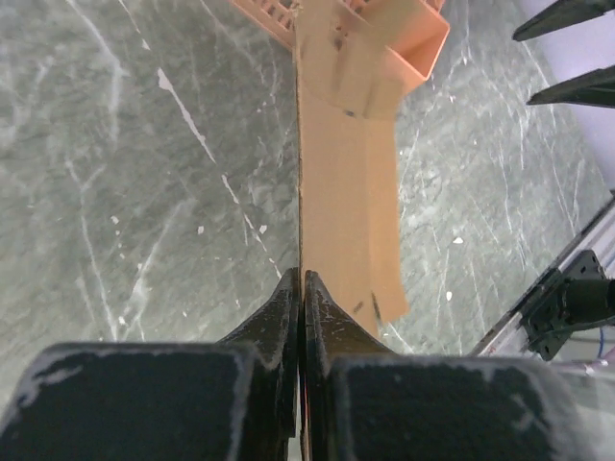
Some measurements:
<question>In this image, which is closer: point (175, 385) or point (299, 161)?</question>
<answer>point (175, 385)</answer>
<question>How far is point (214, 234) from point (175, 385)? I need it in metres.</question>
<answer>0.317 m</answer>
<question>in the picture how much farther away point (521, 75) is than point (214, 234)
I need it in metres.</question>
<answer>0.243 m</answer>
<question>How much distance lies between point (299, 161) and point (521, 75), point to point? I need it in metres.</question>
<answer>0.435 m</answer>
